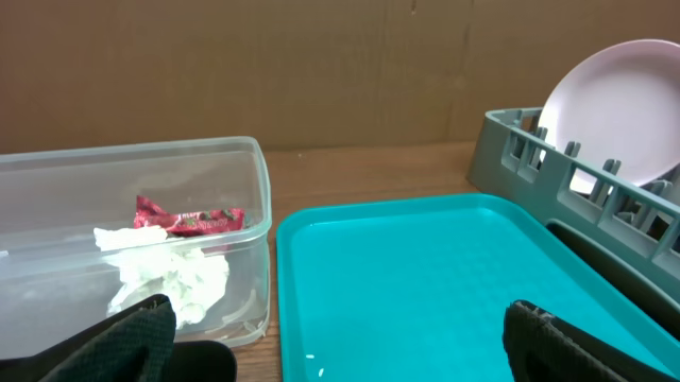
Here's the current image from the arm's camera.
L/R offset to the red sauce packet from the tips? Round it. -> Approximately 15 cm left.
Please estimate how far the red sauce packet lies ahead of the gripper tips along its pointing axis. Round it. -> It's 22 cm.
